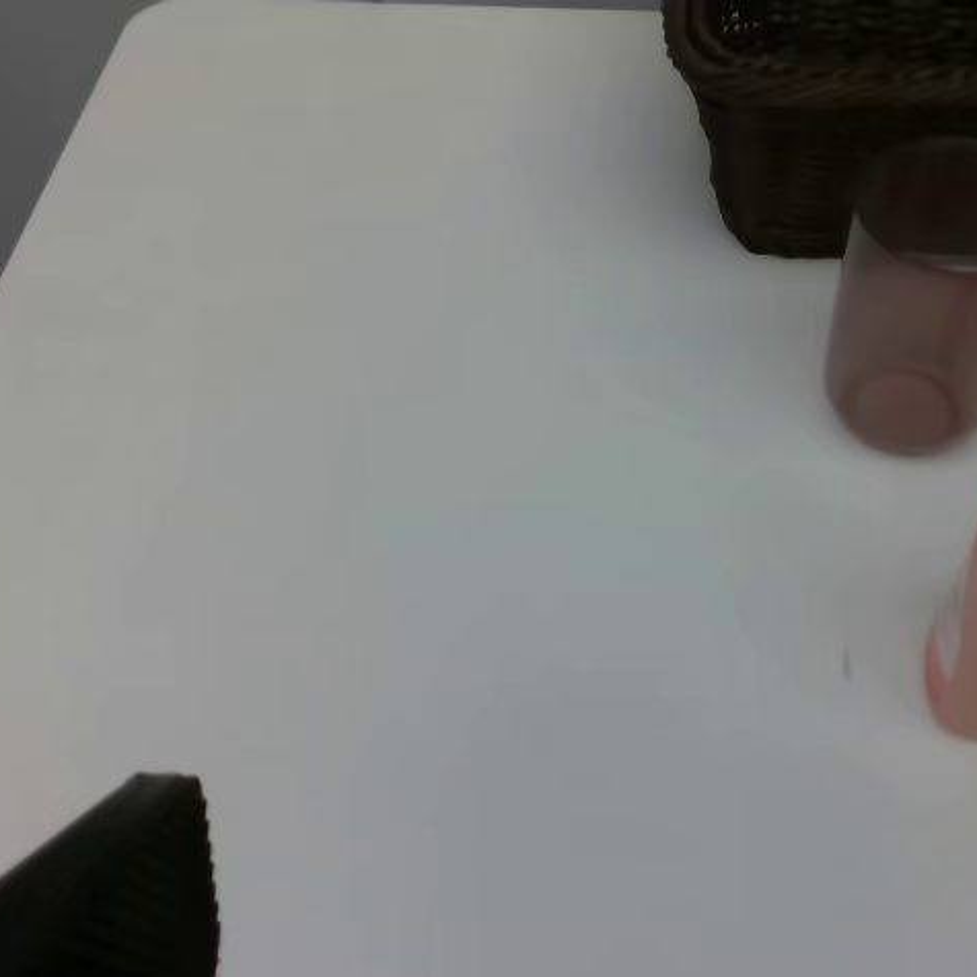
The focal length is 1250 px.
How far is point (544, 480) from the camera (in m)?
0.465
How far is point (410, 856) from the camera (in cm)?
38.4
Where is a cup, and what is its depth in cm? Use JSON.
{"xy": [938, 288], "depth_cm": 39.5}
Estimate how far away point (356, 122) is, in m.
0.589
